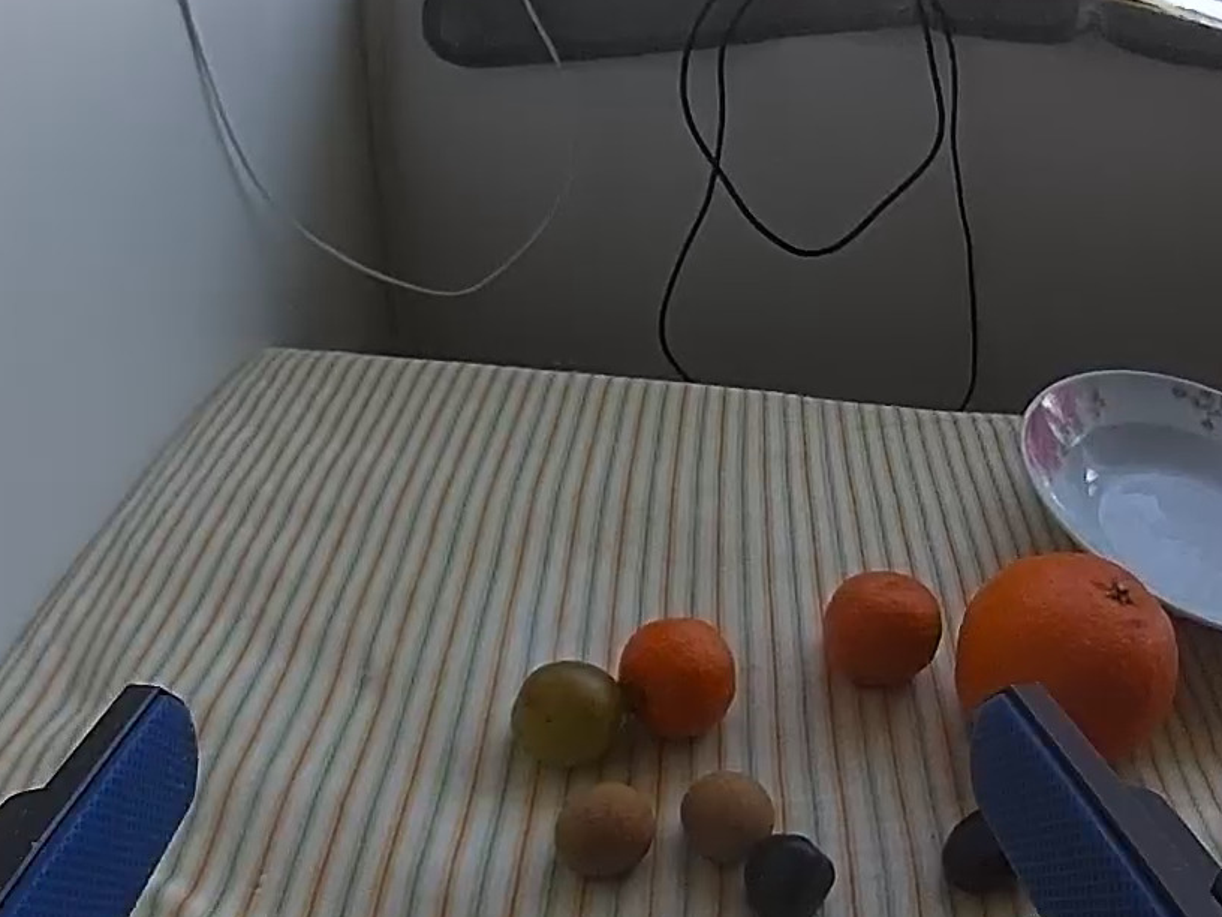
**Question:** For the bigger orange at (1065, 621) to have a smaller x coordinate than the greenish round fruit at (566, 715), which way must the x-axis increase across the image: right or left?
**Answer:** Left

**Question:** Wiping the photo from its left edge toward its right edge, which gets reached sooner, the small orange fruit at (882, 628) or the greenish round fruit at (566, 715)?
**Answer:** The greenish round fruit

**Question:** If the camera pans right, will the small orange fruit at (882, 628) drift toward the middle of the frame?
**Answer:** Yes

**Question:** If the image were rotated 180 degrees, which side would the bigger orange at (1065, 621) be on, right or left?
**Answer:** Left

